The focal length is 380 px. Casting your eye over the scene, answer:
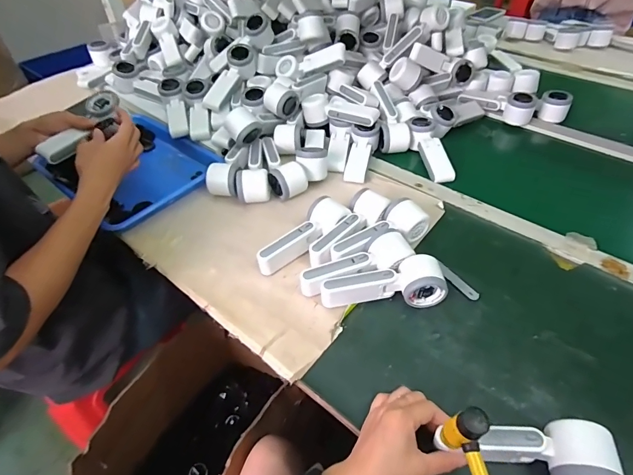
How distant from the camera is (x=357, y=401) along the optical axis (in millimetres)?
440

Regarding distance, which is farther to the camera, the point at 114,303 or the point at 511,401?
the point at 114,303

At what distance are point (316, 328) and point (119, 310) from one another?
0.40m

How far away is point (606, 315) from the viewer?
19.42 inches

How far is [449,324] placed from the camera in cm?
50.8

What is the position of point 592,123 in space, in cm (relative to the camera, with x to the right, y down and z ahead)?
(96.8, -39.9, 133.2)

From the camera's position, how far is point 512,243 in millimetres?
599

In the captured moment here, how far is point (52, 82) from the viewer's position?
3.494 ft

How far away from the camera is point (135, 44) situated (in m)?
0.95

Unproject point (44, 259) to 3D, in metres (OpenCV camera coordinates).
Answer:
(-0.343, 0.028, 0.474)

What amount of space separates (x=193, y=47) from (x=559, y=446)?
1040 mm

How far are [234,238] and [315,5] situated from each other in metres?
0.69

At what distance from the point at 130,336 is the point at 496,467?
1.979ft

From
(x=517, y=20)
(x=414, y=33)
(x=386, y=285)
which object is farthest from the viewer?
(x=517, y=20)

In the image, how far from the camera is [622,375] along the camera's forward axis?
1.451 feet

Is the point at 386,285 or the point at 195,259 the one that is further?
the point at 195,259

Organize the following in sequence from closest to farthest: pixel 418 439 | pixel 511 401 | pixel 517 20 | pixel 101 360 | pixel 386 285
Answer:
pixel 418 439
pixel 511 401
pixel 386 285
pixel 101 360
pixel 517 20

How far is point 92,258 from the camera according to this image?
2.251ft

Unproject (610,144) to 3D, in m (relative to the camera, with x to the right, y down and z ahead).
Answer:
(0.612, -0.192, 0.789)

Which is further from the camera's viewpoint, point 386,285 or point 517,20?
point 517,20

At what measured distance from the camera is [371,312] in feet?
1.73

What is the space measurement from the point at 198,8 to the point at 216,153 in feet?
1.54

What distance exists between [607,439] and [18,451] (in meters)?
1.38
